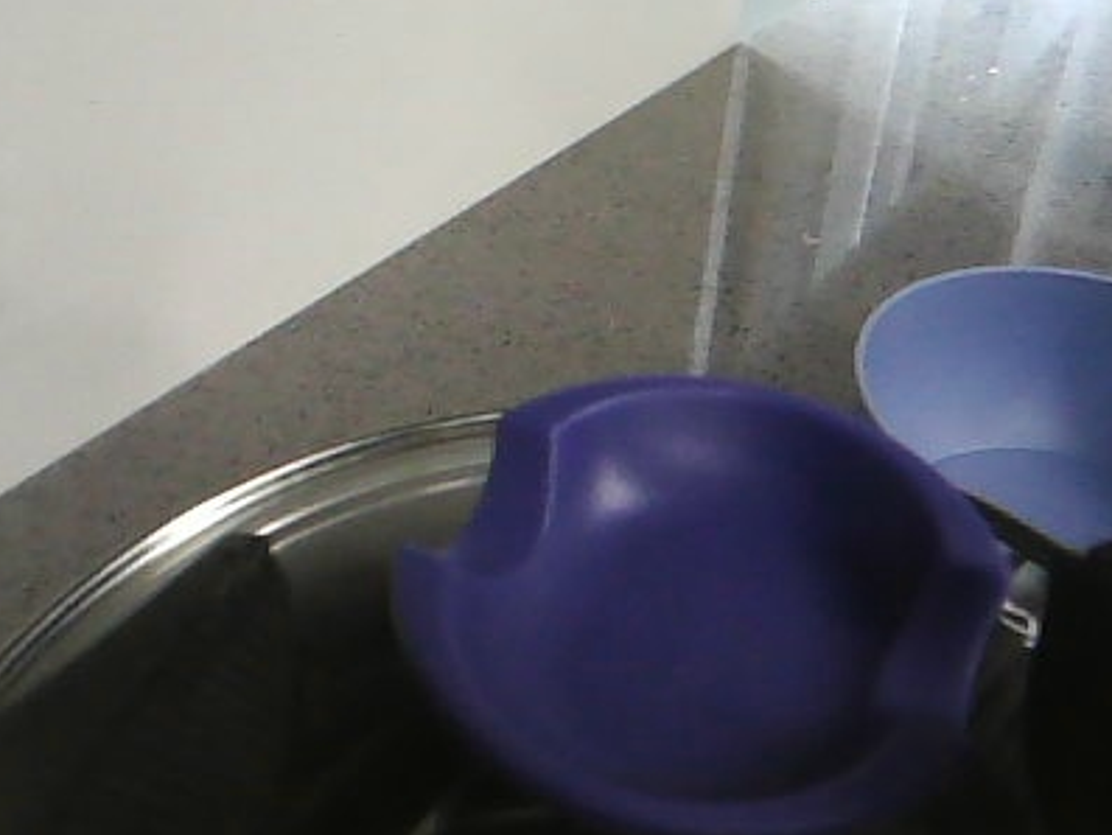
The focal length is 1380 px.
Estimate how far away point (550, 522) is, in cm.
14.0
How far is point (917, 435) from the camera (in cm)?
43.6
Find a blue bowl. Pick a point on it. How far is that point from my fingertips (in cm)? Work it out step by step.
Where the fingertips would meet: at (669, 639), depth ≈ 11.6 cm
Blue bowl: at (707, 617), depth ≈ 13.4 cm
Ahead = object depth - fingertip depth = 13.4 - 11.6 = 1.8 cm
Right of the fingertips ≈ 0.4 cm
Down from the fingertips ≈ 0.3 cm
Straight-line distance = √(ahead² + right² + down²) = √(1.8² + 0.4² + 0.3²) = 1.9 cm
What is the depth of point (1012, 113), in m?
0.738
